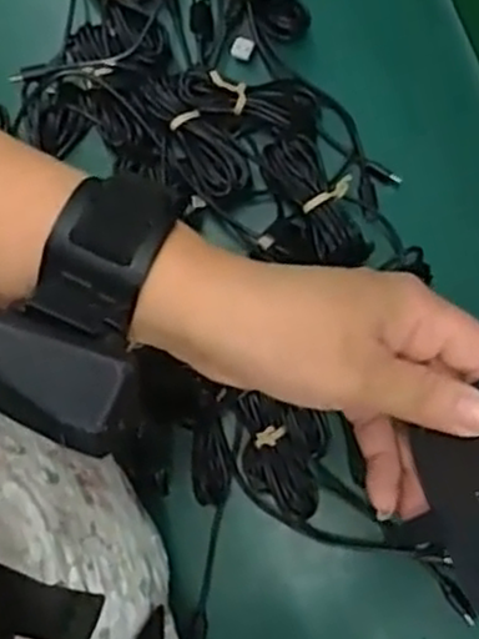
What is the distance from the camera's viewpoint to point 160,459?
0.515 m

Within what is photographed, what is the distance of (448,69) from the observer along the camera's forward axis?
562mm

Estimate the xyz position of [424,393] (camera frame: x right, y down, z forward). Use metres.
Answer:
(0.066, 0.026, 0.309)

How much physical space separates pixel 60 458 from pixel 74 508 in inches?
0.83

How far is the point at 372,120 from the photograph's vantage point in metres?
0.571

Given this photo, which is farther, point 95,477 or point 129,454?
point 129,454

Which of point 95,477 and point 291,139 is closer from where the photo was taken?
point 95,477

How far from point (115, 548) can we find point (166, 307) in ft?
0.393

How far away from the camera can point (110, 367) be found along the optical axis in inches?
10.93

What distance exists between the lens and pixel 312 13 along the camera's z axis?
57.0 cm

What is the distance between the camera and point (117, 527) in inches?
14.54

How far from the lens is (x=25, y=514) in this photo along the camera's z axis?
1.044 feet

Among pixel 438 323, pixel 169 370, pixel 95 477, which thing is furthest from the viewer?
pixel 169 370

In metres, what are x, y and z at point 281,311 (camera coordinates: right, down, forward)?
(0.014, -0.003, 0.292)

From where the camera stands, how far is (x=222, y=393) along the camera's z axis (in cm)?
49.7

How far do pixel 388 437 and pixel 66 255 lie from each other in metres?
0.145

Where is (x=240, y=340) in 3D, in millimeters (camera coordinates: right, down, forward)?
(0, 7, 293)

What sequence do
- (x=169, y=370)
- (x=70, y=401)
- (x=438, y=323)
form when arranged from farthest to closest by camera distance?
(x=169, y=370) > (x=438, y=323) > (x=70, y=401)

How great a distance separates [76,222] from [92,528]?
0.130m

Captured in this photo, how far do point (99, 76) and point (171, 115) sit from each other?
2.03 inches

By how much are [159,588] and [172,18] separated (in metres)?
0.359

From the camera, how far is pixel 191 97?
52.9 cm

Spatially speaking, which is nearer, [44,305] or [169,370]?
[44,305]
